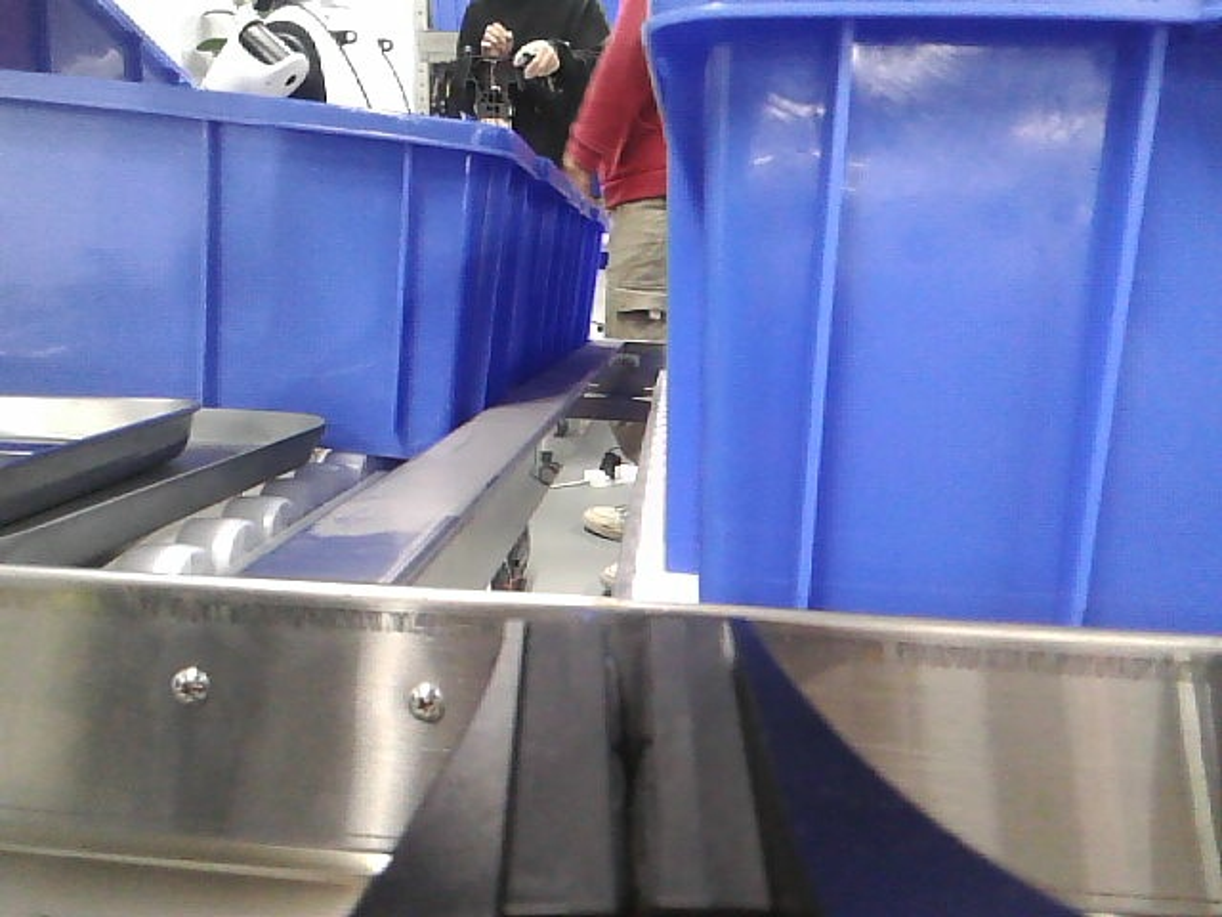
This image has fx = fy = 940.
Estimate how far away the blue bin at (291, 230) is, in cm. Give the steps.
Actual size ≈ 15.5 cm
Edge pixels: (269, 408), (307, 103)
Size in the image = √((307 - 269)² + (408 - 103)²) = 307 px
Depth = focal length · actual size / size in the image = 940 · 15.5 / 307 = 47.5 cm
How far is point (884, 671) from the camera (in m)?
0.210
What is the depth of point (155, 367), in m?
0.495
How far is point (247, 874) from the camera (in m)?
0.230
